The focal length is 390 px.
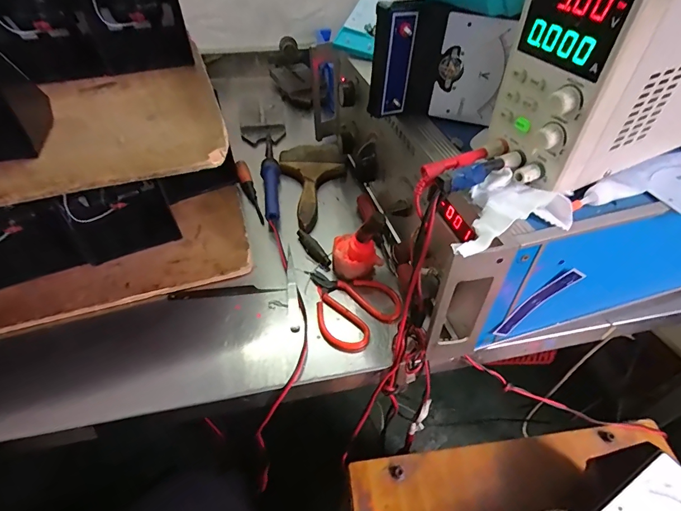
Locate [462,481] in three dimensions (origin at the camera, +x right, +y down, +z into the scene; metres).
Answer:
(0.129, 0.237, 0.402)

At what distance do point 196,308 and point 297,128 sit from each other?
445mm

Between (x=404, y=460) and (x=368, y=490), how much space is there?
0.050m

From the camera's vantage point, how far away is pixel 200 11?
0.841 m

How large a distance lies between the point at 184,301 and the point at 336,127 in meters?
0.365

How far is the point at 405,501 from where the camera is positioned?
1.284 feet

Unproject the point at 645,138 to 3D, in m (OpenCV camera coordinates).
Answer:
(0.240, -0.092, 0.296)

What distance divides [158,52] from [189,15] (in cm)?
30.6

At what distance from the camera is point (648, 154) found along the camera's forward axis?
1.055 feet

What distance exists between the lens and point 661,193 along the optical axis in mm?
298

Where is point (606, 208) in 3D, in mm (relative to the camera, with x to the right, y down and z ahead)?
(207, -36, 293)

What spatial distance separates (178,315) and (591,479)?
457mm

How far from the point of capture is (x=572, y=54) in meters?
0.239

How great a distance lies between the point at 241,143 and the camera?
680 mm

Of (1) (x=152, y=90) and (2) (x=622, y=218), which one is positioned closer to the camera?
(2) (x=622, y=218)

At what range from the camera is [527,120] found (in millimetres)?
281

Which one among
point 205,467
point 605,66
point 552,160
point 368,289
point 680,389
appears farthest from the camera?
point 680,389

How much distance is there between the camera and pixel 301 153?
61.7 centimetres

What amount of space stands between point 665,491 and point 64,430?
0.505 m

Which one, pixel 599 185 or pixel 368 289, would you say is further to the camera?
pixel 368 289

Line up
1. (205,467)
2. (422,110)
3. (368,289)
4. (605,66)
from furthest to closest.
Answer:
1. (205,467)
2. (368,289)
3. (422,110)
4. (605,66)

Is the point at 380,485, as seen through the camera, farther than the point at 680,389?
No

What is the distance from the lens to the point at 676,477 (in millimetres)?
312
